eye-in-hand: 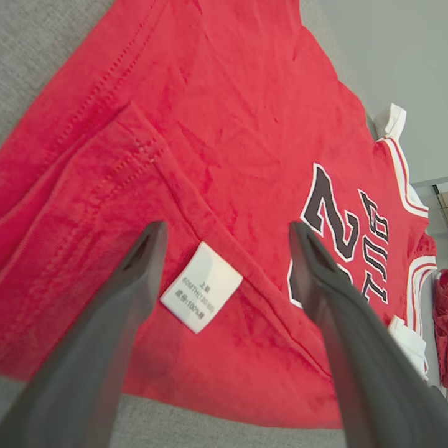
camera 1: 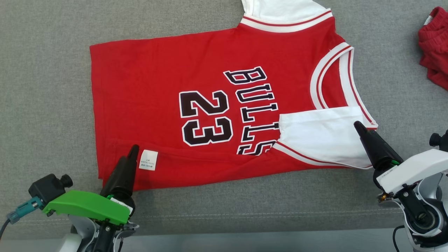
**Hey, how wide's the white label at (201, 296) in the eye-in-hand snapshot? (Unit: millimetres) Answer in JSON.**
{"answer_mm": 30}

